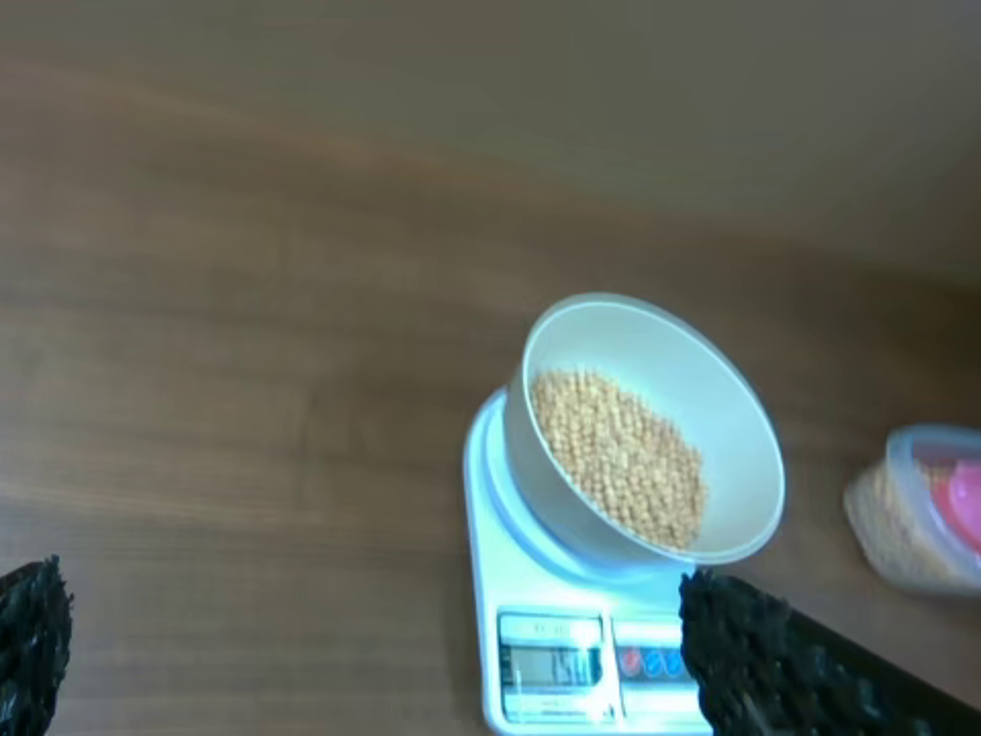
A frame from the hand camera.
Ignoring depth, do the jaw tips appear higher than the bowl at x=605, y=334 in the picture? no
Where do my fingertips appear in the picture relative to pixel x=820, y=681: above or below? above
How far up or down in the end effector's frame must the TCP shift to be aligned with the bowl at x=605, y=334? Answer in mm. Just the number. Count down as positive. +94
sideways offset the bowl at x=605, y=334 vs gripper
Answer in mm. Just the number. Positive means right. +136
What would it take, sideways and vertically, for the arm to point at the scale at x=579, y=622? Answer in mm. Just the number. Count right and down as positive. [+105, +220]
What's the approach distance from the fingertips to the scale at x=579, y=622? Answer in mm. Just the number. 202
